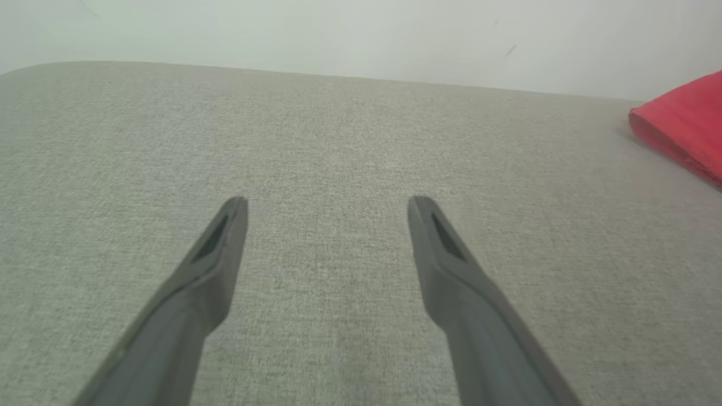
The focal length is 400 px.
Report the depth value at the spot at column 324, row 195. 226 millimeters
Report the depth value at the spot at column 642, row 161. 304 millimeters
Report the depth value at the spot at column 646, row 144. 333 millimeters
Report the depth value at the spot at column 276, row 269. 183 millimeters
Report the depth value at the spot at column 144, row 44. 517 millimeters
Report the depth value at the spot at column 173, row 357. 65 millimeters
